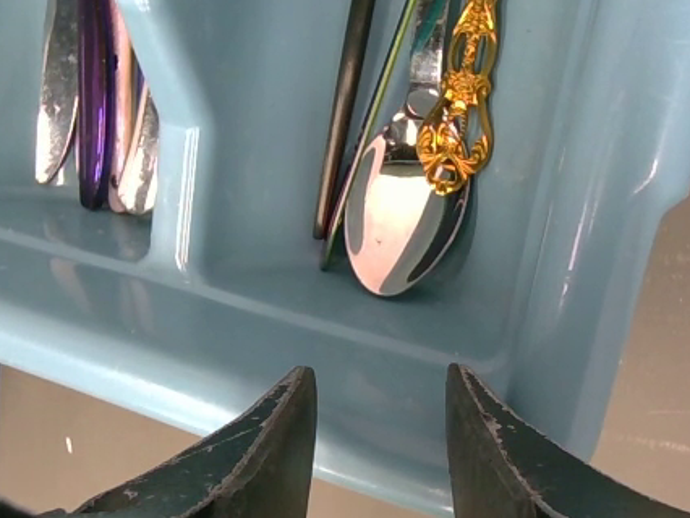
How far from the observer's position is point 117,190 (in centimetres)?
26.6

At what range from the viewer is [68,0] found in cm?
26.1

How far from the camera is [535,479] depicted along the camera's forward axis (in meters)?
0.080

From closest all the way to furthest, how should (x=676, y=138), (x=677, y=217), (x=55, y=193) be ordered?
(x=676, y=138)
(x=677, y=217)
(x=55, y=193)

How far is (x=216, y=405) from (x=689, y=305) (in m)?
0.153

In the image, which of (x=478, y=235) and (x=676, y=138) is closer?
(x=676, y=138)

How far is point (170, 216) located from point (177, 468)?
136 mm

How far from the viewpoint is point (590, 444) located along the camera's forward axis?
0.135 m

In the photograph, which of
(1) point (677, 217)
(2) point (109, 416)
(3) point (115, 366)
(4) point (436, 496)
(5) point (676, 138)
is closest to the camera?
(5) point (676, 138)

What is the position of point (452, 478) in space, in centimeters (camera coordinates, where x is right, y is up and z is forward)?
(2.2, -4.5, 12.7)

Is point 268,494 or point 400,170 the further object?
point 400,170

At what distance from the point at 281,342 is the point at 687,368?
0.446 ft

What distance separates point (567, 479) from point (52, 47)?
0.861 feet

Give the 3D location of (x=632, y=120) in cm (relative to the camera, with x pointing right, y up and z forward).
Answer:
(5.6, 2.7, 12.0)

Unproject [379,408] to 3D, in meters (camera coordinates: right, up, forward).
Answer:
(0.009, -0.037, 0.157)

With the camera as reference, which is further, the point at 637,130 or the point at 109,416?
the point at 109,416

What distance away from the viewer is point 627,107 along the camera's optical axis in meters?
0.120

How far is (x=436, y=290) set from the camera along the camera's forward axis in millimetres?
222

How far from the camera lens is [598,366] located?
5.14 inches

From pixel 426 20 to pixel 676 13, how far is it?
10.6 centimetres

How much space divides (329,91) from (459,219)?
0.065m

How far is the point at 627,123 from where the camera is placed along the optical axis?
0.120 meters

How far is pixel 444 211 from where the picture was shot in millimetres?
209
